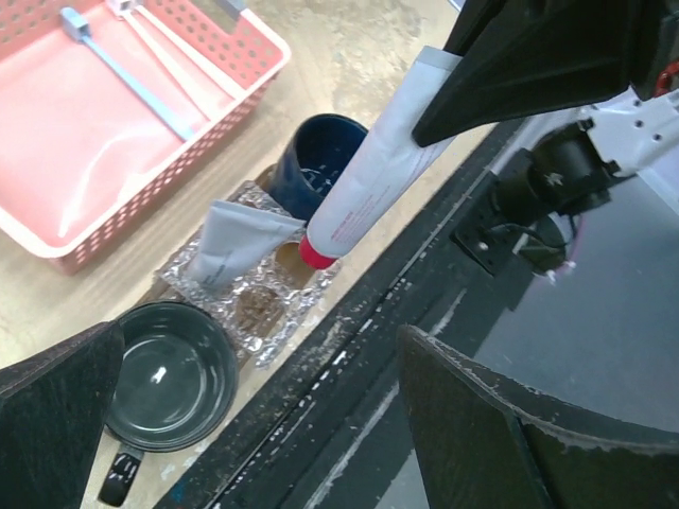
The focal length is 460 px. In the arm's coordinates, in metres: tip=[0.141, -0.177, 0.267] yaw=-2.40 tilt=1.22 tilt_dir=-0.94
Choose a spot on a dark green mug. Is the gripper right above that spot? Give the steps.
Dark green mug: pixel (164, 376)
Spot straight below the gripper: (178, 388)
Gap right in the picture ≈ -0.011 m
Gap up in the picture ≈ 0.007 m
Picture right, in the arm's axes = (cos(yaw), sin(yaw)) = (cos(-2.40), sin(-2.40)) = (-0.737, -0.675)
Picture up, in the arm's axes = (-sin(yaw), cos(yaw)) = (0.675, -0.737)
Move = gap right × picture right + gap up × picture up = -0.011 × (-0.737, -0.675) + 0.007 × (0.675, -0.737) = (0.013, 0.002) m
Goal = tip + move = (0.141, -0.177) + (0.013, 0.002) = (0.154, -0.175) m
Length of the move = √(0.013² + 0.002²) = 0.013 m
Lined up (within 0.02 m)? 0.013 < 0.02, so yes
